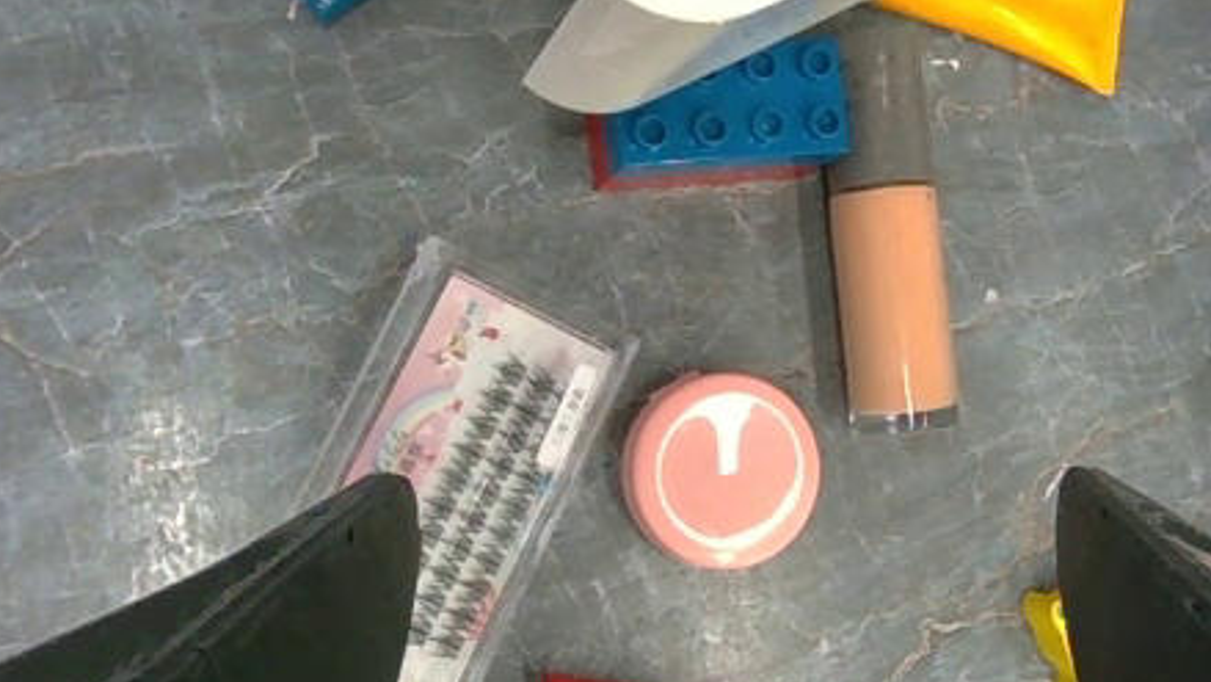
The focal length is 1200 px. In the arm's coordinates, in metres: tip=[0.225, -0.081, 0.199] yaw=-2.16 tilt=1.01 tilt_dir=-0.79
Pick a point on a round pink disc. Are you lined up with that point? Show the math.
Round pink disc: at (724, 468)
Spot straight below the gripper: (533, 476)
Offset right in the picture ≈ 0.050 m
Offset up in the picture ≈ 0.002 m
Picture right, in the arm's axes = (cos(yaw), sin(yaw)) = (cos(-2.16), sin(-2.16)) = (-0.556, -0.831)
Picture up, in the arm's axes = (-sin(yaw), cos(yaw)) = (0.831, -0.556)
Move = offset right · picture right + offset up · picture up = 0.050 · (-0.556, -0.831) + 0.002 · (0.831, -0.556) = (-0.026, -0.043) m
Target = tip + move = (0.225, -0.081) + (-0.026, -0.043) = (0.199, -0.124) m
Distance to move = √((-0.026)² + (-0.043)²) = 0.050 m
Lined up (within 0.02 m)? 0.050 ≥ 0.02, so no
